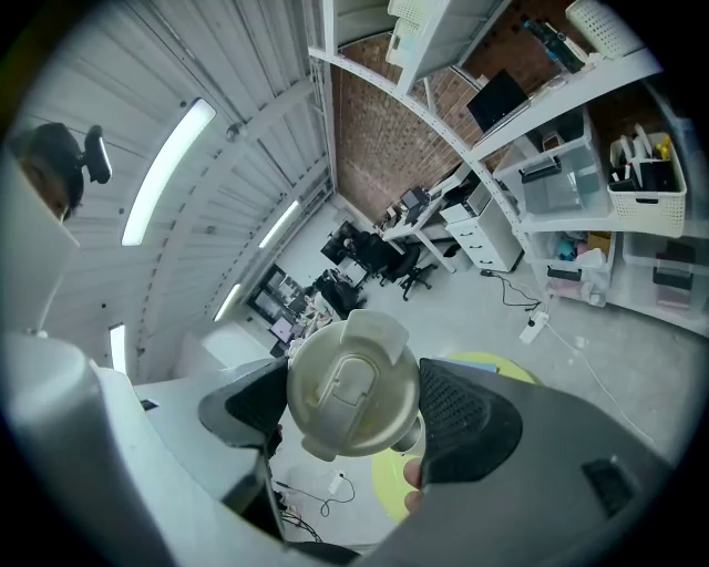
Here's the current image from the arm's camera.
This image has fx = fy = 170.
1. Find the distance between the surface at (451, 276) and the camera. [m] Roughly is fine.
Estimated at 1.9 m.
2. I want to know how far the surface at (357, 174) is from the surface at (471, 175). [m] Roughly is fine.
About 2.4 m.
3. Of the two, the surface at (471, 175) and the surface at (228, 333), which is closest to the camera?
Looks like the surface at (471, 175).
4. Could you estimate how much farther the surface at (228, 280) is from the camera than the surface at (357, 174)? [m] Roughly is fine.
That's about 0.5 m.
